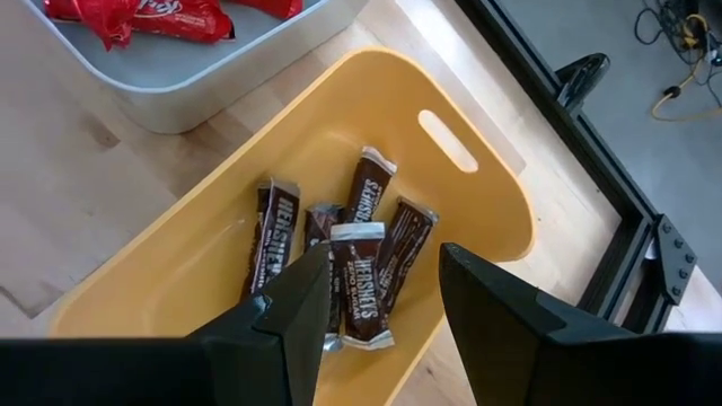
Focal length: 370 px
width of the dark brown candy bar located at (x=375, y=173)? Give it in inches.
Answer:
around 0.8 inches
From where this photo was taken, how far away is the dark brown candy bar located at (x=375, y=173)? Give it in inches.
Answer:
around 9.5 inches
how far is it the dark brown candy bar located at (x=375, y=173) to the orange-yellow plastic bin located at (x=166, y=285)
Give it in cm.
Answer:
around 13.9 centimetres
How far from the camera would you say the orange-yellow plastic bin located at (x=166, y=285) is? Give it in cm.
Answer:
around 19.7 centimetres
